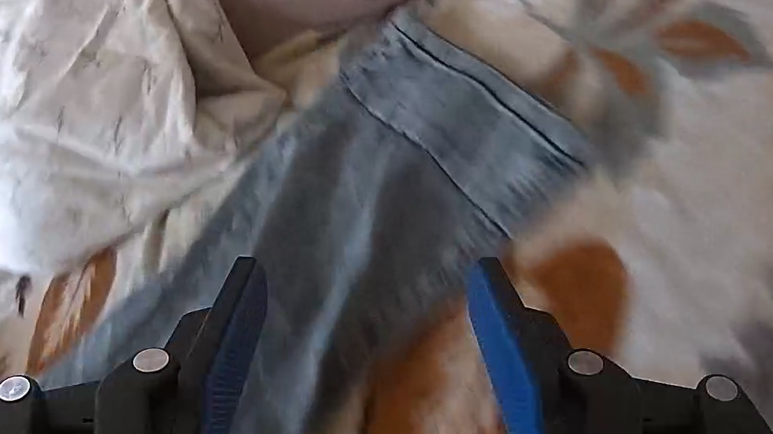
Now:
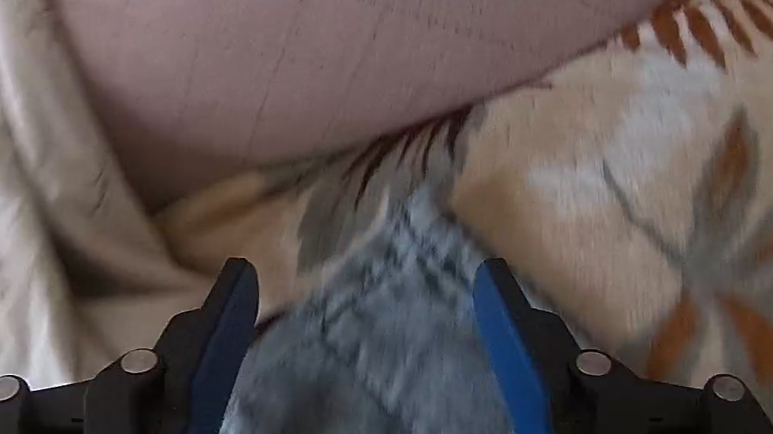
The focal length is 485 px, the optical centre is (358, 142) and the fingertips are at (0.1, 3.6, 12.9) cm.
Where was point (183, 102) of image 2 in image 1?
out of view
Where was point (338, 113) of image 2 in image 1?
out of view
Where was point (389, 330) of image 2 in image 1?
[386, 83]
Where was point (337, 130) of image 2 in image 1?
out of view
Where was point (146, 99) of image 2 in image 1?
out of view
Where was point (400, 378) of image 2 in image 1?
[392, 105]
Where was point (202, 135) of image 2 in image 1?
out of view
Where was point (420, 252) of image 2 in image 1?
[402, 38]
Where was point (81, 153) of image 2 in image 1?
[207, 6]
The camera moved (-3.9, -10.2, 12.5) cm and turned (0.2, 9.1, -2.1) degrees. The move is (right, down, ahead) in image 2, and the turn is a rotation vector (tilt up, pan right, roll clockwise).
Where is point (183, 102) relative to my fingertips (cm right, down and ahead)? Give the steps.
In image 1: out of view, so can't triangulate
Estimated depth ≈ 17.9 cm
Right of the camera ≈ -6.8 cm
Down from the camera ≈ -1.6 cm
From the fingertips = (right, down, depth) − fingertips = (-6.8, -1.6, 17.9) − (0.1, 3.6, 12.9) = (-6.9, -5.2, 5.0) cm
Would closing now pinch that exact spot? no
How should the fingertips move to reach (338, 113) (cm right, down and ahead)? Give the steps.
In image 1: out of view, so can't triangulate
Estimated depth ≈ 19.3 cm
Right of the camera = (x − centre x) × depth / focal length = (338 − 358) × 19.3 / 485 = -0.8 cm
Down from the camera = (y − centre y) × depth / focal length = (113 − 142) × 19.3 / 485 = -1.2 cm
From the fingertips = (right, down, depth) − fingertips = (-0.8, -1.2, 19.3) − (0.1, 3.6, 12.9) = (-0.9, -4.8, 6.4) cm
Would closing now pinch that exact spot? no
